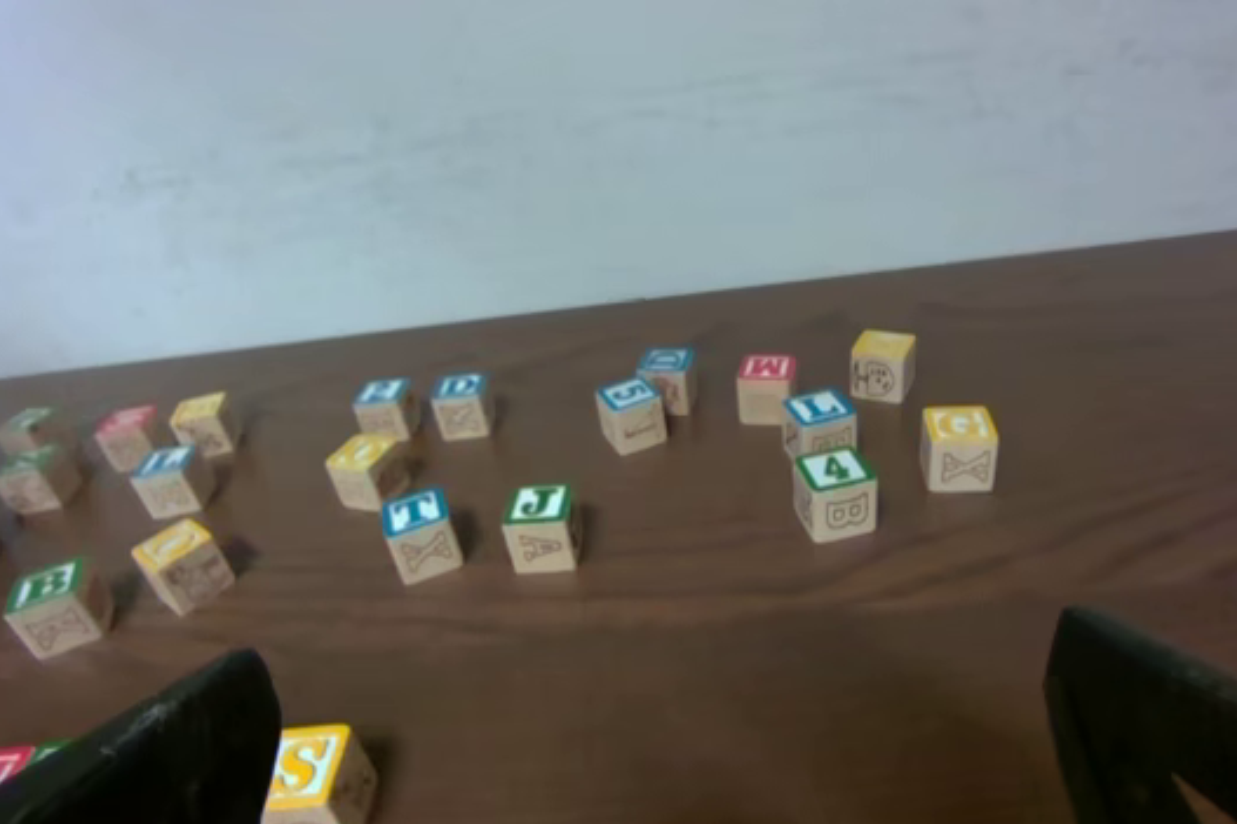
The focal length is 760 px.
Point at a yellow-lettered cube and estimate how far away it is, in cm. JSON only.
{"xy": [184, 564], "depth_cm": 36.2}
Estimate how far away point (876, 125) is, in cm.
54.9
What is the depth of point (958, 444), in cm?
35.4
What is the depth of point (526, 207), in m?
0.587
